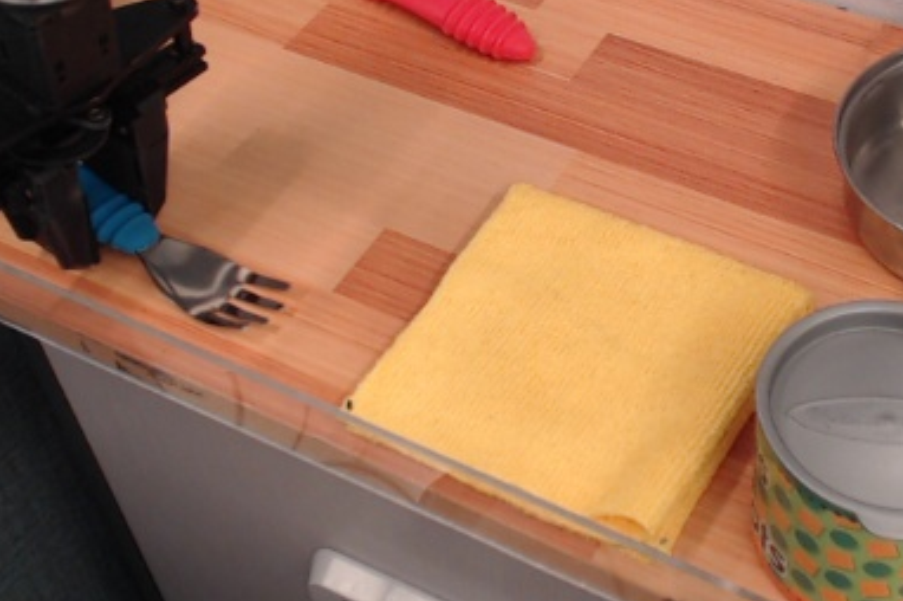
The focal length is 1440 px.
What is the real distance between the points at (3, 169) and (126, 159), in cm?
4.9
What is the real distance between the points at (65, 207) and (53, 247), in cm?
1.6
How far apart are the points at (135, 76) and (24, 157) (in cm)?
4.5
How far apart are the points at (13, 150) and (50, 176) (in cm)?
1.3
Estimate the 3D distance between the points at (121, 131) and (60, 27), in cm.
6.1
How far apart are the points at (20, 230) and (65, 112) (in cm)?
6.0
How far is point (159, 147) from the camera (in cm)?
46.8
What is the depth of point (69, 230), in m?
0.449
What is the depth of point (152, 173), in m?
0.472
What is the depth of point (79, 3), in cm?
41.0
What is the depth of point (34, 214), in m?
0.433
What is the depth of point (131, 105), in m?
0.453
